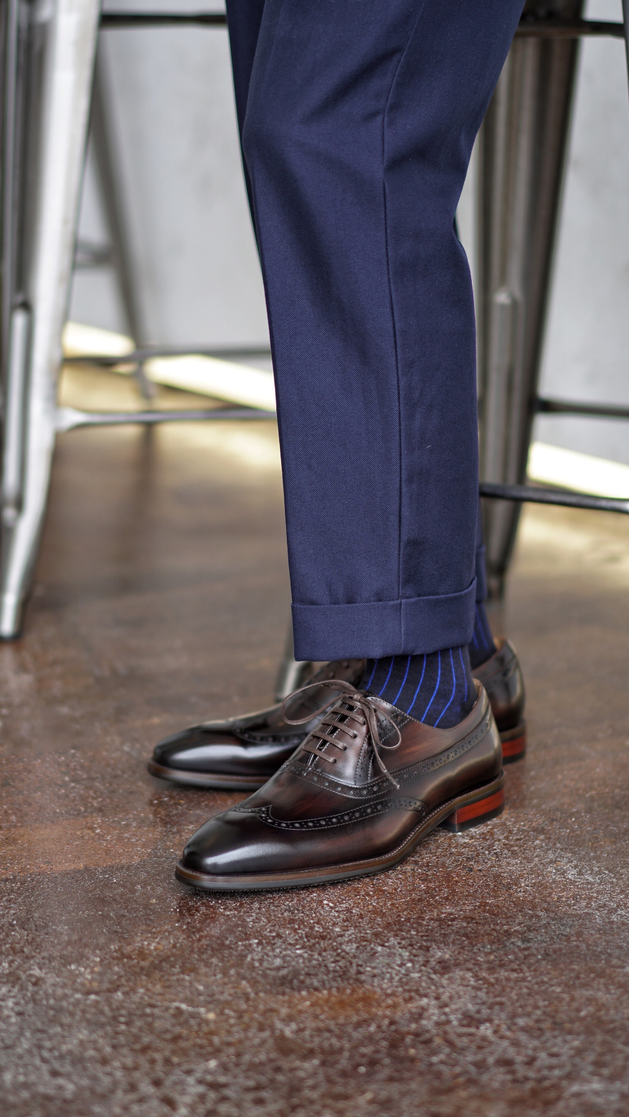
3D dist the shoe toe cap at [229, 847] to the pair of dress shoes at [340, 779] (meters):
0.1
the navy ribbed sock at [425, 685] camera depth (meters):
1.5
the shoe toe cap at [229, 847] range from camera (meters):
1.4
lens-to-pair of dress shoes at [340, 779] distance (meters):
1.5
